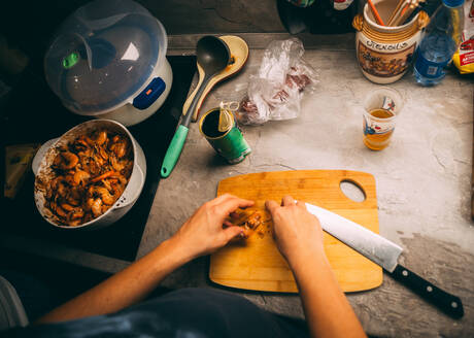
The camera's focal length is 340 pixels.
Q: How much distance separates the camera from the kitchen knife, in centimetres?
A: 53.7
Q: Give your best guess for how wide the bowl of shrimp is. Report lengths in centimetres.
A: 22.7
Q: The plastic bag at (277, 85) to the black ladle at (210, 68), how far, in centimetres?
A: 16.3
